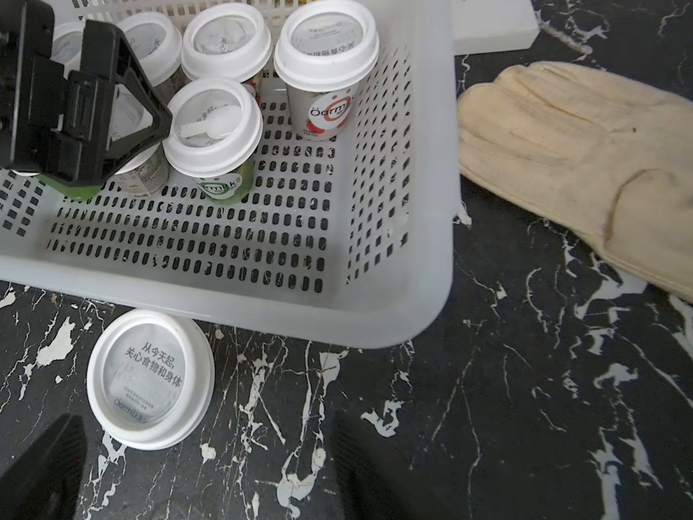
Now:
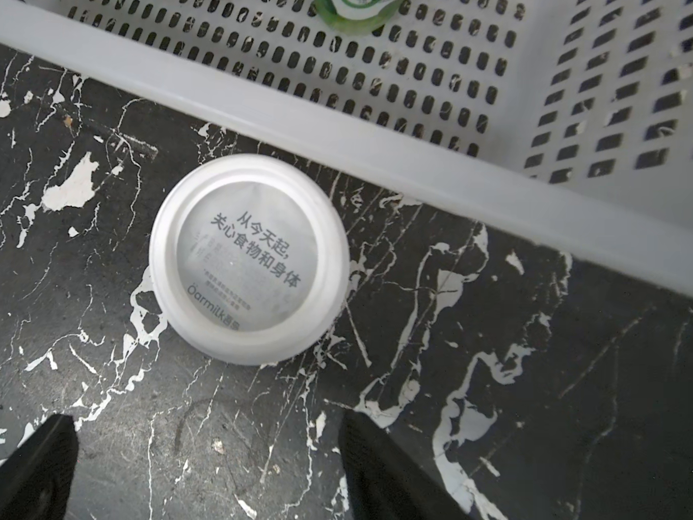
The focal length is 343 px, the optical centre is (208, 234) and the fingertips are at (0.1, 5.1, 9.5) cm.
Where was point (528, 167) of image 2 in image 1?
[348, 268]
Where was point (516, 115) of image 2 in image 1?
[340, 232]
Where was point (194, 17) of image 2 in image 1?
[130, 214]
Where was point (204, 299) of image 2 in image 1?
[125, 407]
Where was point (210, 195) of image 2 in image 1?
[122, 337]
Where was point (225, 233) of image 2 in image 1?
[135, 359]
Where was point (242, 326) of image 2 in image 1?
[148, 420]
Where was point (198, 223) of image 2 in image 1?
[118, 356]
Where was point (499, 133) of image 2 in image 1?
[334, 247]
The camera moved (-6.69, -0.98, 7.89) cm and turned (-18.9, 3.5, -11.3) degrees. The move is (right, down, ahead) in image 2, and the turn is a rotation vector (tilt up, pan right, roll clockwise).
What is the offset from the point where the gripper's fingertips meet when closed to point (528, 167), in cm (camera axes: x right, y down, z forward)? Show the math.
Same point in image 1: (348, 268)
Lens distortion: small
Corrected for the turn = (348, 268) rotated by (18.9, -3.5, 11.3) degrees = (327, 179)
Parallax in x = 327 - 528 = -201 px
Pixels from centre = 327 - 208 = 119 px
Depth = (focal length * move right - pixels from centre * move ahead) / parallax = (343 * (-6.69) - 119 * 7.89) / (-201) = (-2294.67 - 938.91) / (-201) = -3233.58 / (-201) = 16.1 cm
Right of the camera: about 15.1 cm
Down from the camera: about -3.0 cm
From the fingertips = (right, down, depth) - fingertips = (15.1, -3.0, 16.1) - (0.1, 5.1, 9.5) = (15.0, -8.1, 6.6) cm
Would the fingertips close on that exact spot? no
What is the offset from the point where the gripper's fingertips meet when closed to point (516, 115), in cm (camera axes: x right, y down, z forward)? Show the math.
Same point in image 1: (340, 232)
Lens distortion: small
Corrected for the turn = (340, 232) rotated by (18.9, -3.5, 11.3) degrees = (331, 142)
Parallax in x = 331 - 516 = -185 px
Pixels from centre = 331 - 208 = 123 px
Depth = (focal length * move right - pixels from centre * move ahead) / parallax = (343 * (-6.69) - 123 * 7.89) / (-185) = (-2294.67 - 970.47) / (-185) = -3265.14 / (-185) = 17.6 cm
Right of the camera: about 15.9 cm
Down from the camera: about -5.7 cm
From the fingertips = (right, down, depth) - fingertips = (15.9, -5.7, 17.6) - (0.1, 5.1, 9.5) = (15.8, -10.8, 8.1) cm
Would the fingertips close on that exact spot? no
